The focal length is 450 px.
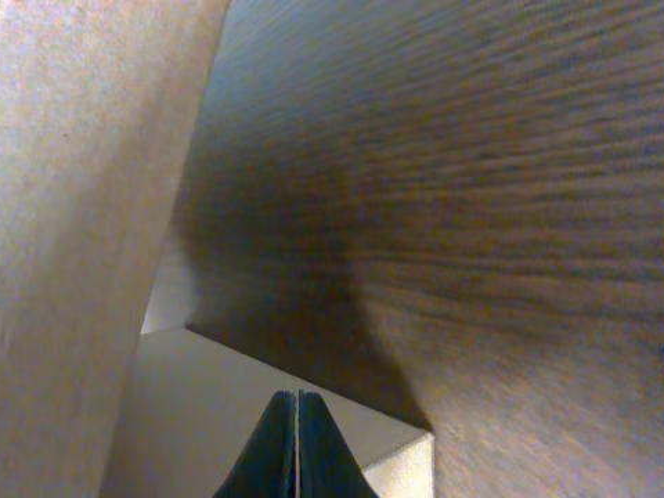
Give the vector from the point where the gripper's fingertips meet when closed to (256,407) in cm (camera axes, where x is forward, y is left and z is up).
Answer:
(6.2, 1.9, -2.1)

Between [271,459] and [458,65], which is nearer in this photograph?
[271,459]

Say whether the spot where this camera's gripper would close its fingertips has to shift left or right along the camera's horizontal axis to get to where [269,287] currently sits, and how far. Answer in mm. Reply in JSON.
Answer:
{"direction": "left", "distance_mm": 21}

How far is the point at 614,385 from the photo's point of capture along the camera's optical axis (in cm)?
9.8

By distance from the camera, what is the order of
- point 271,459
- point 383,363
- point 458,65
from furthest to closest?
point 383,363, point 458,65, point 271,459

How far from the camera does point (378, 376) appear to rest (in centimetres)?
15.2

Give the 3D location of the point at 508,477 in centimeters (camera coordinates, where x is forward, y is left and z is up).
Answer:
(11.9, -4.5, -5.9)

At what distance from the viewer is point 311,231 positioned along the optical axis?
0.171 meters

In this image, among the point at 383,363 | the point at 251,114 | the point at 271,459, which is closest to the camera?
the point at 271,459

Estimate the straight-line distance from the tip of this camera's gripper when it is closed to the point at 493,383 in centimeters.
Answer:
5.5

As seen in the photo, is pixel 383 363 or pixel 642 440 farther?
pixel 383 363

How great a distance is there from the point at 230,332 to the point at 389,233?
12.5cm

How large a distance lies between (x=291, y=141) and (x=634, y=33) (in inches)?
4.48

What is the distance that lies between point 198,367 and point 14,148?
15.5cm

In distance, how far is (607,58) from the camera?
9.3cm

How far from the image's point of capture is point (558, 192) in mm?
103

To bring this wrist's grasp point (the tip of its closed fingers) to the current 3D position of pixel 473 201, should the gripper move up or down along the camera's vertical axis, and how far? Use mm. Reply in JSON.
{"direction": "up", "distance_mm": 47}

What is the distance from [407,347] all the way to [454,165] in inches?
2.24

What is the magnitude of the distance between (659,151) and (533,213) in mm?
26

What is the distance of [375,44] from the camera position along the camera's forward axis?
13.9 centimetres

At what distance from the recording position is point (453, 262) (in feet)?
0.412

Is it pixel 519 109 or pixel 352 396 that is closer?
pixel 519 109

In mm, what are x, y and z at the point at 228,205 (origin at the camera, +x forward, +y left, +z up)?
(219, 51, 21)

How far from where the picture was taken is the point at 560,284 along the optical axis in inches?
4.10

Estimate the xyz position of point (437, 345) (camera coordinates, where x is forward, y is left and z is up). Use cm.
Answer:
(13.2, -3.0, -2.8)

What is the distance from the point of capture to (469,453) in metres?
0.127

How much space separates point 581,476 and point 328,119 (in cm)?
12.5
